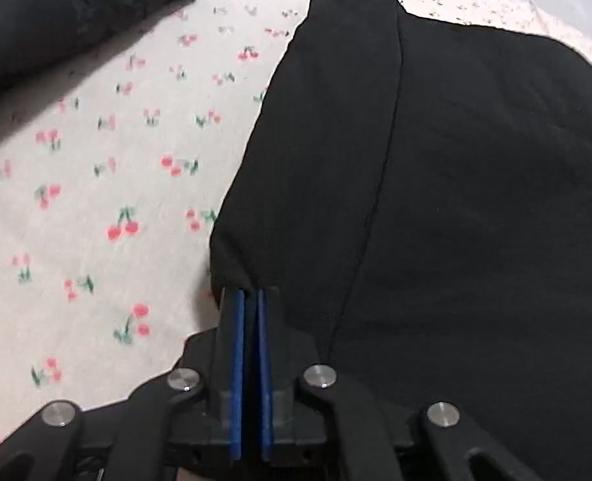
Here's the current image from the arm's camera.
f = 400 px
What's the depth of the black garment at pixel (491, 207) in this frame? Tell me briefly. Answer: Roughly 19.4cm from the viewpoint.
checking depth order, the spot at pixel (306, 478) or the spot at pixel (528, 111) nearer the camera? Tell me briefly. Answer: Going with the spot at pixel (306, 478).
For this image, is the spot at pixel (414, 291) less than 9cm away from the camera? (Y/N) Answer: N
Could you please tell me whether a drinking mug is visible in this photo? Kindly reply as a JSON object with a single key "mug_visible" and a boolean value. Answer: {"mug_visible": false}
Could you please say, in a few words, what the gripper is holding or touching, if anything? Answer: The edge of some black fabric
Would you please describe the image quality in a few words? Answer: Slightly soft and grainy
